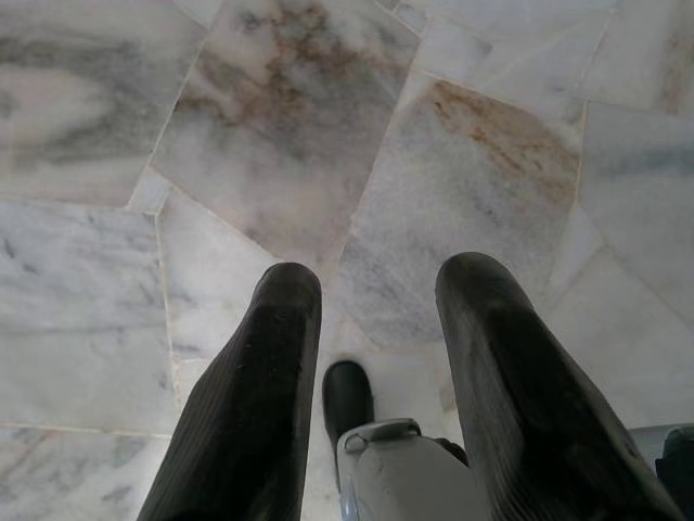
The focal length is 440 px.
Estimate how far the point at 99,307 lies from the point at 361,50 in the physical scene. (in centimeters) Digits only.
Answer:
56.5
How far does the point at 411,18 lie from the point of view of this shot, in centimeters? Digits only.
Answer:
70.9
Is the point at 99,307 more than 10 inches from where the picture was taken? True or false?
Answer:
True
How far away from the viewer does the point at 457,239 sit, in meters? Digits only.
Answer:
0.686
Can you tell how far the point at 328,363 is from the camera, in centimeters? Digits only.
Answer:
65.7
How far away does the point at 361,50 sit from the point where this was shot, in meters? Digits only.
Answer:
0.699
